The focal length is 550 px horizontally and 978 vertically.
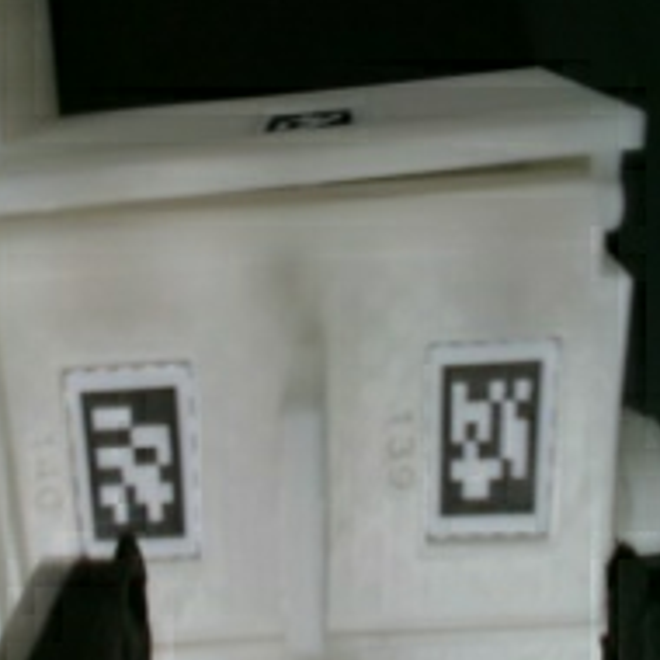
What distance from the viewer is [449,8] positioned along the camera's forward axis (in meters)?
0.151

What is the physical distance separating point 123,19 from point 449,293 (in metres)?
0.102

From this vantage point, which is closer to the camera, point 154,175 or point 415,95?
point 154,175

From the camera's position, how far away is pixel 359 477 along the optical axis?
0.117 m

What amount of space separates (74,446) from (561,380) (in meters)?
0.101

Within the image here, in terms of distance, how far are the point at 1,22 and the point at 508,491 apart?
134 mm

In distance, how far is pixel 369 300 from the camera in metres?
0.110

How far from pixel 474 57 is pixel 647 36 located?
0.049m

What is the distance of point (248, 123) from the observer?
0.132 m

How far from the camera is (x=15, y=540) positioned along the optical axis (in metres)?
0.119

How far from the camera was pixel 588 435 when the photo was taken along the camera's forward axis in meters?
0.114

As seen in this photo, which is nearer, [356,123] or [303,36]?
[356,123]

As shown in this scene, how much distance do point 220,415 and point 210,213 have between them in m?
0.024

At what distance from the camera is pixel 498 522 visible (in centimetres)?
11.8

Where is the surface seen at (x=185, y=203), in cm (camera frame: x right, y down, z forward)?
(-2.8, -1.4, 10.8)

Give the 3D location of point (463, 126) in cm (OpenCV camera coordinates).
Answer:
(2.7, -2.3, 10.8)

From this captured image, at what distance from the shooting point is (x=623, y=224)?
0.161m

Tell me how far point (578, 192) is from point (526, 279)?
14 mm

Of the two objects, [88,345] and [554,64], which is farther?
[554,64]

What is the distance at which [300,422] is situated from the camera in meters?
0.096

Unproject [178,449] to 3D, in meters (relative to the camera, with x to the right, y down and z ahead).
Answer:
(-0.032, 0.014, 0.117)
